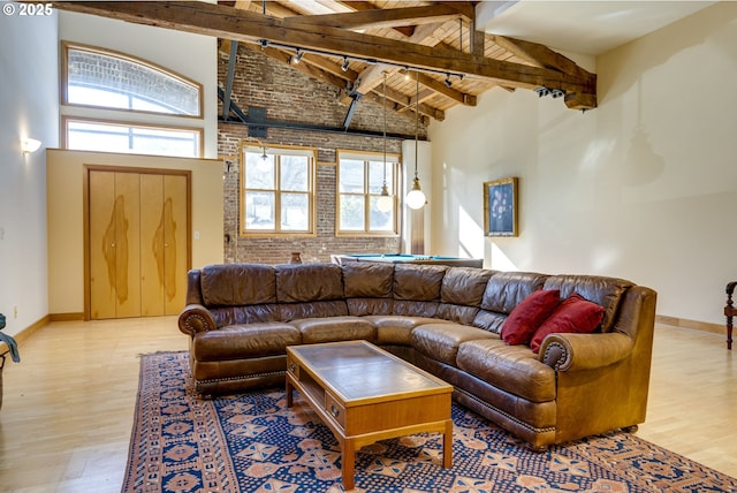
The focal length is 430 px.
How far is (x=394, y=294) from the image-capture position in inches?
170

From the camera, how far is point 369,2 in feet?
21.5

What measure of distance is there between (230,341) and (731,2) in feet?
20.8

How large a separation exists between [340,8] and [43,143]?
4641mm

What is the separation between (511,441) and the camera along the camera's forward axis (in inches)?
97.8

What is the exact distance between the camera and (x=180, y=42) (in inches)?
277

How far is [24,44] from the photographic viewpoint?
15.6 ft

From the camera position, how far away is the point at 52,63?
5.91m

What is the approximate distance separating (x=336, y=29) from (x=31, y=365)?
15.0 feet

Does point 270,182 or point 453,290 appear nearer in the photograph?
point 453,290

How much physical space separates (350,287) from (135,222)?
3.79 meters

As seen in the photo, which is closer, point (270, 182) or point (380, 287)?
point (380, 287)

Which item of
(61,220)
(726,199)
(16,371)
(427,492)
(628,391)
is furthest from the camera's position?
(61,220)

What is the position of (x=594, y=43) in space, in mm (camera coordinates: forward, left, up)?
(6082, -3183, 2859)

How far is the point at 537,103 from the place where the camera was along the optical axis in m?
7.45

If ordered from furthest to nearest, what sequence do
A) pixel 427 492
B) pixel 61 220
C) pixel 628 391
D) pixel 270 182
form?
pixel 270 182
pixel 61 220
pixel 628 391
pixel 427 492

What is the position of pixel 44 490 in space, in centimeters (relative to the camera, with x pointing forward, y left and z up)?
(199, 149, -112)

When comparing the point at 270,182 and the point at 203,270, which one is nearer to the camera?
the point at 203,270

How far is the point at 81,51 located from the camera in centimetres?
648

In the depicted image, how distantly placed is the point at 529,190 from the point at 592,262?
5.80 feet

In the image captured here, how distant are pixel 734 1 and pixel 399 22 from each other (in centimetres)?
375

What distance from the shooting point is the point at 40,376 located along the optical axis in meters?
3.58

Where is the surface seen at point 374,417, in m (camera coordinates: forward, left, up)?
(2.05, -0.03, -0.81)
